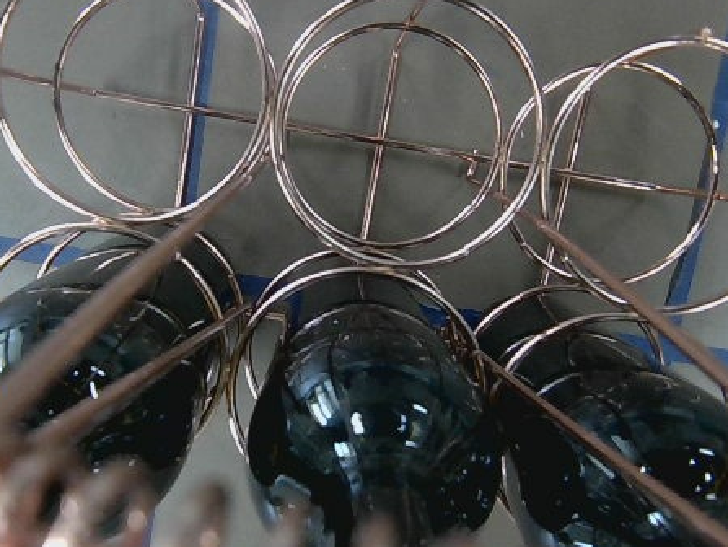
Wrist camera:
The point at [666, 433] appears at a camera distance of 18.4cm.
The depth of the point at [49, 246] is 34.5cm.
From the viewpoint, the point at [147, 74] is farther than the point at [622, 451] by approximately 15.0cm.
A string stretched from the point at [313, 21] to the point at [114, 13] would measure 8.8cm.
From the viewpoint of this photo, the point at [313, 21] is 33.7cm away.
